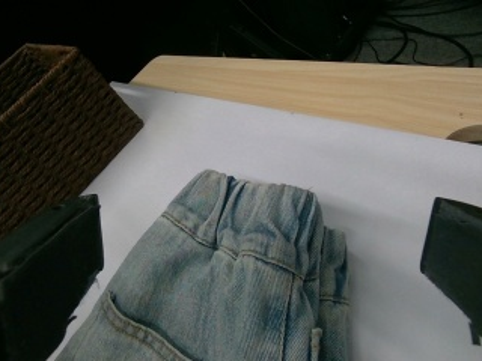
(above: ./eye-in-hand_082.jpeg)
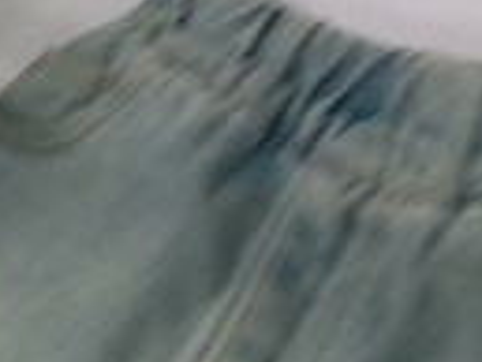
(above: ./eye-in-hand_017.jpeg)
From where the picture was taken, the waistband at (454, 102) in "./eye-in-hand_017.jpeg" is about 23.2 centimeters away.
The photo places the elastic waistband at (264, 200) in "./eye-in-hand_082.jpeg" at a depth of 17.8 centimeters.
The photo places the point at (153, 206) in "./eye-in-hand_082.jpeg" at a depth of 32.4 centimeters.
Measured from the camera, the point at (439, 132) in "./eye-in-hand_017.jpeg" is 23.1 centimeters away.
